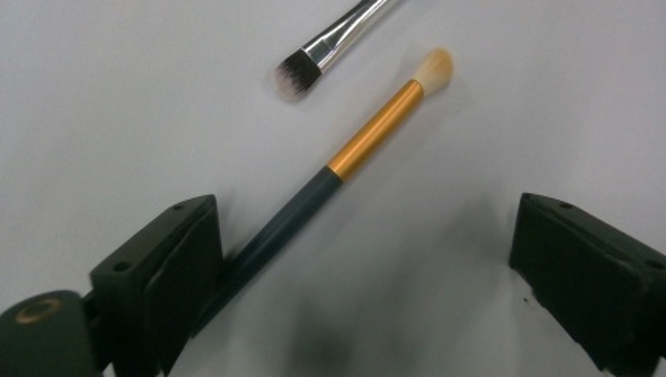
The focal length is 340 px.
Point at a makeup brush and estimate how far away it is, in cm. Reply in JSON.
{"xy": [431, 77], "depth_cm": 10.2}
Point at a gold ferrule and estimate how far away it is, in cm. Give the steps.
Position in the image: (346, 162)
Endpoints: (336, 172), (418, 85)
Size in the image = √((418 − 336)² + (172 − 85)²) = 120 px
Real size ≈ 3.5 cm
Distance = focal length × real size ÷ size in the image = 340 × 3.5 ÷ 120 = 9.9 cm
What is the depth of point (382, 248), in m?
0.099
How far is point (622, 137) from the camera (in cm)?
10.5
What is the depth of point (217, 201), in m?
0.099
